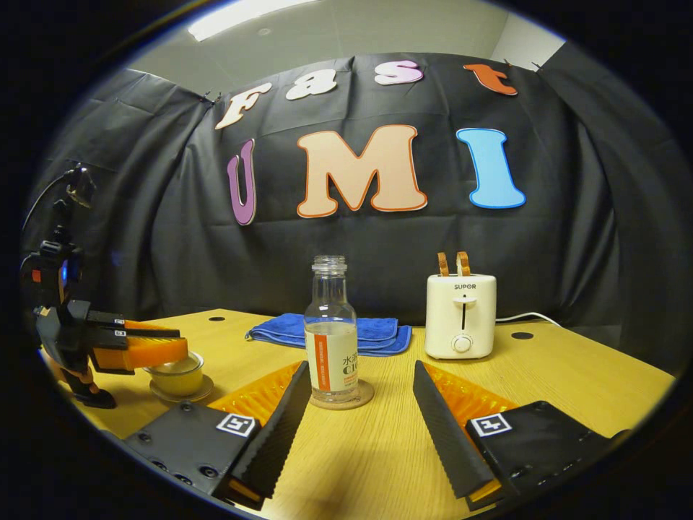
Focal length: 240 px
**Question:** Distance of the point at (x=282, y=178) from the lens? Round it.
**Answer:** 71 cm.

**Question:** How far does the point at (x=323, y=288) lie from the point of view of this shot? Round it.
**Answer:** 24 cm.

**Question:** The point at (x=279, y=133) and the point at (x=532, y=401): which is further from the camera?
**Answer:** The point at (x=279, y=133).

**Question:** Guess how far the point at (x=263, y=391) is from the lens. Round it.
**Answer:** 10 cm.

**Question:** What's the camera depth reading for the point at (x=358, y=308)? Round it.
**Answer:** 63 cm.

